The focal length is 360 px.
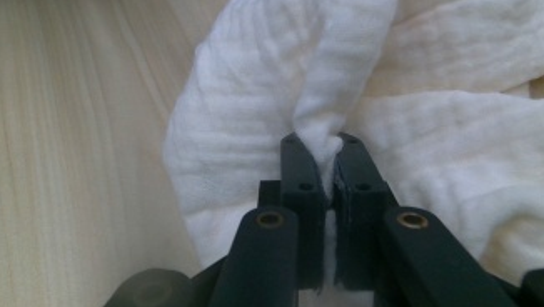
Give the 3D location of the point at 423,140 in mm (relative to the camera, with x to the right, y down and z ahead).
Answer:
(42, -3, 98)

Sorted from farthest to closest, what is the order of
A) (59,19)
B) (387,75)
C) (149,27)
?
(59,19) → (149,27) → (387,75)

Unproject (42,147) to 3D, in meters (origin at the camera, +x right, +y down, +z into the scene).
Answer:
(-0.099, -0.003, 0.161)

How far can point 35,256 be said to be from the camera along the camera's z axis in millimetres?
136

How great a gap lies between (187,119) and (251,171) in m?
0.036

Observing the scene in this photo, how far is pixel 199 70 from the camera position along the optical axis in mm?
144

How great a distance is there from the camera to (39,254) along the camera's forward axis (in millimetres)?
136

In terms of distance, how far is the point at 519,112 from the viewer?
9.1 centimetres

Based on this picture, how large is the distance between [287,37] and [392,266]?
7.9 centimetres

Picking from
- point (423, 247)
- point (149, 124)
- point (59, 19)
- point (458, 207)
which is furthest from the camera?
point (59, 19)

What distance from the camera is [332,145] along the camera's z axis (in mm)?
97

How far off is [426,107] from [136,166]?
10.6 centimetres

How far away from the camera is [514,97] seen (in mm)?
93

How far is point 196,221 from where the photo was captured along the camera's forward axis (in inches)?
4.22

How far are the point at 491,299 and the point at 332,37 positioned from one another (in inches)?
2.74

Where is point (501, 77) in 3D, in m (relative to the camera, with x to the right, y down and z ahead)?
(0.066, -0.022, 0.101)

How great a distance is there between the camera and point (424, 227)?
0.066 m

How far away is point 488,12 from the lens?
10.5 centimetres

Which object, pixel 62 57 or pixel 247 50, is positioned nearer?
pixel 247 50

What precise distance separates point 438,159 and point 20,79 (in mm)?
200

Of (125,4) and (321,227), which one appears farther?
(125,4)

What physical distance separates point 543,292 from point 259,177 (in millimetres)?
73

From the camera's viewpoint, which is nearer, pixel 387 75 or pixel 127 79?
pixel 387 75
